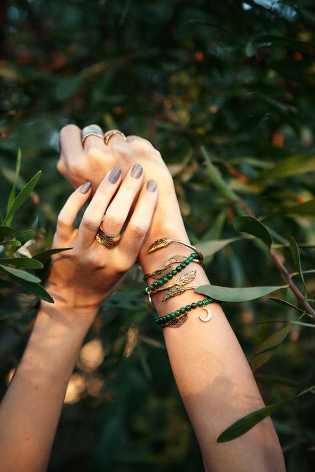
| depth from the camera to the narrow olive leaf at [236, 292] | 24.5 in |
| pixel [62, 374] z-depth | 27.4 in |
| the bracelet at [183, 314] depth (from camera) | 25.3 in |
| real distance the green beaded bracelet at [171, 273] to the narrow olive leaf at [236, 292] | 2.9 in |
